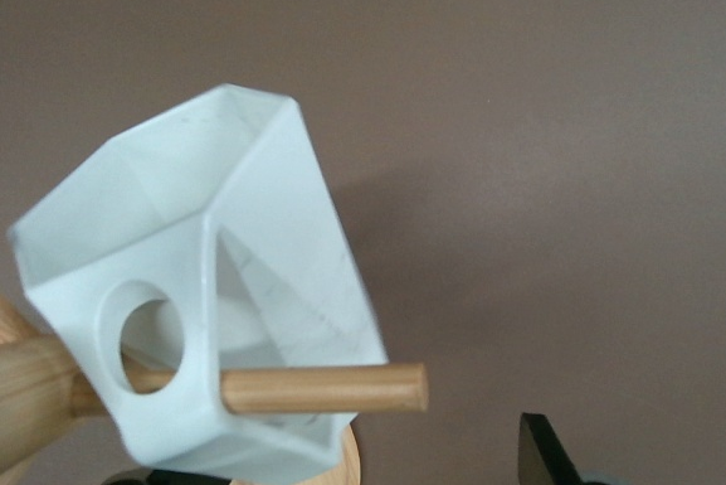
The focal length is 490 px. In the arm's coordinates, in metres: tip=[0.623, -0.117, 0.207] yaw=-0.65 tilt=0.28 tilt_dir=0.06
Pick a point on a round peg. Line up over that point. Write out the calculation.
Round peg: pixel (330, 389)
Spot straight below the gripper: (335, 365)
Gap right in the picture ≈ -0.018 m
Gap up in the picture ≈ 0.029 m, ignoring height (the point only appears below the landing spot because of the viewpoint)
Picture right, in the arm's axes = (cos(yaw), sin(yaw)) = (cos(-0.65), sin(-0.65)) = (0.796, -0.605)
Picture up, in the arm's axes = (-sin(yaw), cos(yaw)) = (0.605, 0.796)
Move = gap right * picture right + gap up * picture up = -0.018 * (0.796, -0.605) + 0.029 * (0.605, 0.796) = (0.003, 0.034) m
Goal = tip + move = (0.623, -0.117) + (0.003, 0.034) = (0.626, -0.083) m
Length of the move = sqrt(0.003^2 + 0.034^2) = 0.034 m
Lined up to begin with (within 0.02 m)? 0.034 >= 0.02, so no
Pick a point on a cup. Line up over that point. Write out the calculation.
Cup: pixel (253, 241)
Spot straight below the gripper: (335, 365)
Gap right in the picture ≈ -0.036 m
Gap up in the picture ≈ 0.062 m
Picture right, in the arm's axes = (cos(yaw), sin(yaw)) = (cos(-0.65), sin(-0.65)) = (0.796, -0.605)
Picture up, in the arm's axes = (-sin(yaw), cos(yaw)) = (0.605, 0.796)
Move = gap right * picture right + gap up * picture up = -0.036 * (0.796, -0.605) + 0.062 * (0.605, 0.796) = (0.009, 0.071) m
Goal = tip + move = (0.623, -0.117) + (0.009, 0.071) = (0.632, -0.046) m
Length of the move = sqrt(0.009^2 + 0.071^2) = 0.072 m
Lined up to begin with (within 0.02 m)? 0.072 >= 0.02, so no
